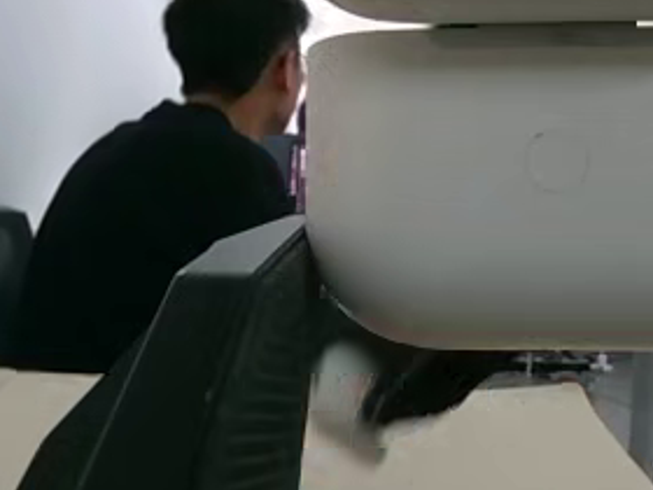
<question>From the camera, how far is the spot at pixel (441, 127)?</question>
<answer>~3.4 in</answer>
<question>What's the spatial distance between the spot at pixel (395, 80) and the spot at pixel (220, 379)?</question>
<answer>~1.4 in</answer>
<question>Find the depth of the spot at pixel (395, 80).</question>
<answer>~3.5 in</answer>
<question>what is distance of the spot at pixel (509, 169) to the camera</question>
<answer>~3.4 in</answer>
<question>Who is nearer to the camera, the spot at pixel (220, 379) or the spot at pixel (369, 187)?</question>
<answer>the spot at pixel (220, 379)</answer>
<question>how far apart the spot at pixel (495, 110) and the spot at pixel (383, 110)</question>
<answer>~0.4 in</answer>
<question>Length of the straight line joining the spot at pixel (509, 169) and the spot at pixel (441, 127)?</question>
<answer>~0.3 in</answer>
